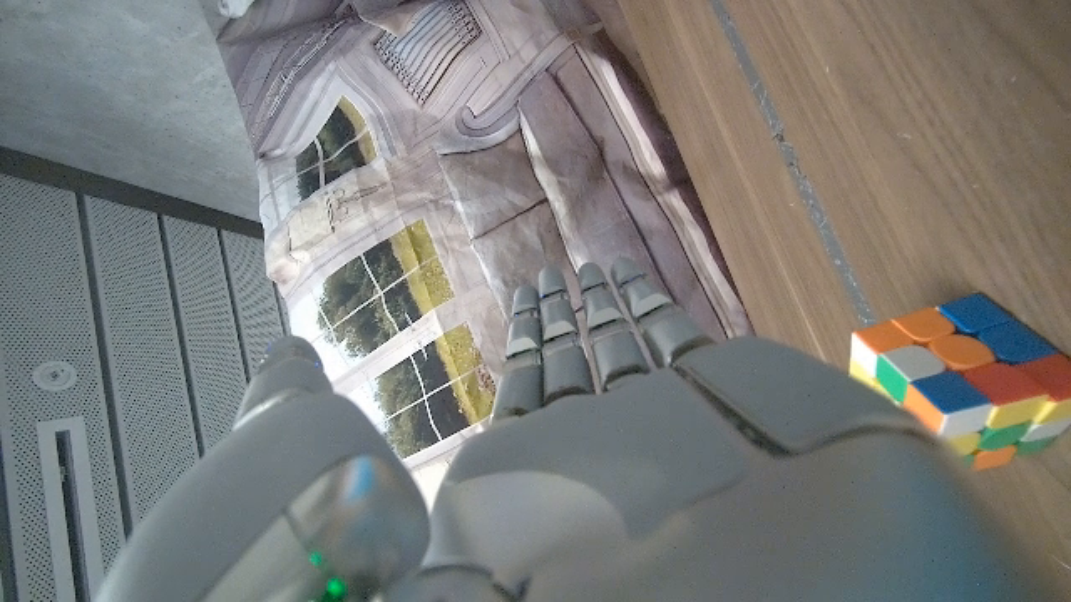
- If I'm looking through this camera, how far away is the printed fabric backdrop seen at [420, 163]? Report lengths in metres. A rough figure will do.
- About 0.72 meters.
